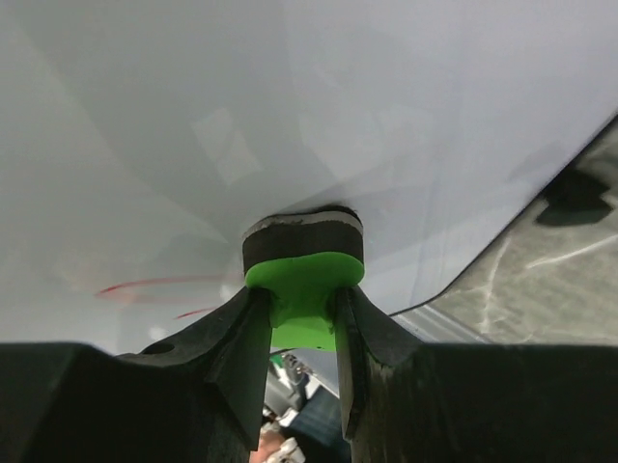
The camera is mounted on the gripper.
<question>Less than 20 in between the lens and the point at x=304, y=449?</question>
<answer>No.</answer>
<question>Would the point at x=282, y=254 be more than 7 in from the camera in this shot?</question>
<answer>No.</answer>
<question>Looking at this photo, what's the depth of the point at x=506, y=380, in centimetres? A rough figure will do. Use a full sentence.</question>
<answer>In camera coordinates, the point at x=506, y=380 has a depth of 3 cm.</answer>
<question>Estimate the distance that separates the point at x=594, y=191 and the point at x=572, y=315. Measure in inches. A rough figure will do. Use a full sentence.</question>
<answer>A string stretched from the point at x=594, y=191 to the point at x=572, y=315 would measure 4 in.</answer>
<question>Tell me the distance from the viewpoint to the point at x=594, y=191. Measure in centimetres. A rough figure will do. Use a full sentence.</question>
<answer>The range from the camera to the point at x=594, y=191 is 18 cm.</answer>
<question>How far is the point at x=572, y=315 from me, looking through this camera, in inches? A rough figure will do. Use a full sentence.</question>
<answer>In camera coordinates, the point at x=572, y=315 has a depth of 9 in.</answer>
